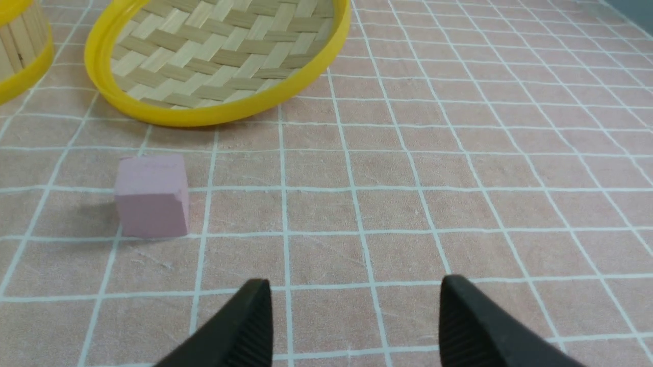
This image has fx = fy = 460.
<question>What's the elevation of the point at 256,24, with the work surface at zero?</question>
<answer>It's 0.036 meters up.</answer>
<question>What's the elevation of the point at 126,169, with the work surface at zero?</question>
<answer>Its height is 0.035 meters.</answer>
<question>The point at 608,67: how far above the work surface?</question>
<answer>It's 0.000 meters up.</answer>
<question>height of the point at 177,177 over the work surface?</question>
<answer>It's 0.035 meters up.</answer>
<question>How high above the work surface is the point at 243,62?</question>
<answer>It's 0.023 meters up.</answer>
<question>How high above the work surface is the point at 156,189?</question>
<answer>It's 0.035 meters up.</answer>
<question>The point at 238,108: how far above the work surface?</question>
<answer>It's 0.025 meters up.</answer>
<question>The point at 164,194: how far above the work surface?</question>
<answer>It's 0.033 meters up.</answer>
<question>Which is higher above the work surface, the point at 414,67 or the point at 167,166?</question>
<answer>The point at 167,166 is higher.</answer>
